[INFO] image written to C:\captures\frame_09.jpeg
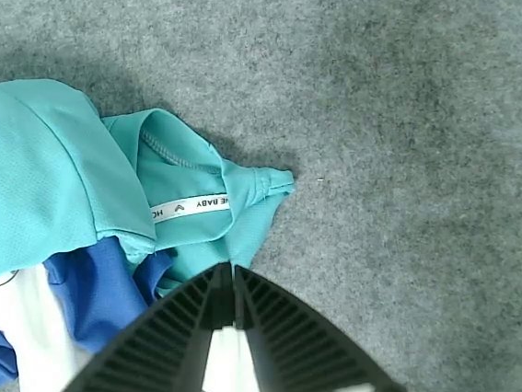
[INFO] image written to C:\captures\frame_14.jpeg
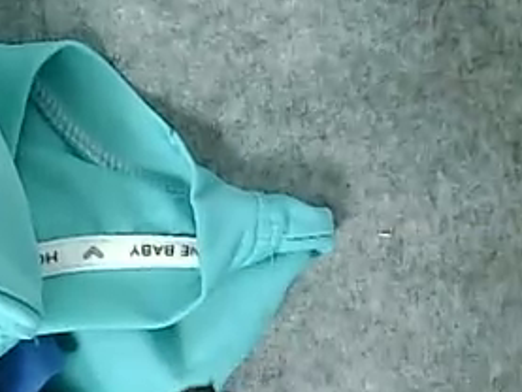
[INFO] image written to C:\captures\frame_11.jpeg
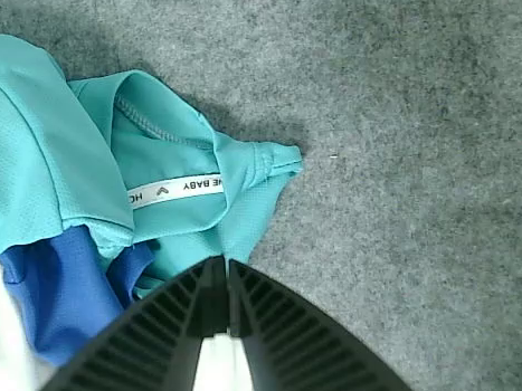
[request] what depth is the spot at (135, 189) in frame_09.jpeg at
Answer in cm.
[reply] The camera is 20.7 cm from the spot at (135, 189) in frame_09.jpeg.
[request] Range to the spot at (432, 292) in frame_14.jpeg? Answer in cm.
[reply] About 25.6 cm from the camera.
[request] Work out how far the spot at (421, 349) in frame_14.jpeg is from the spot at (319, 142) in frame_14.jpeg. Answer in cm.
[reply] approx 7.0 cm
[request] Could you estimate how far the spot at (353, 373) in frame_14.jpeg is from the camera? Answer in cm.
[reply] 25.8 cm from the camera.
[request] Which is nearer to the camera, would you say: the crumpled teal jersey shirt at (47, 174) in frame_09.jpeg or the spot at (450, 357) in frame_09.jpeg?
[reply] the crumpled teal jersey shirt at (47, 174) in frame_09.jpeg
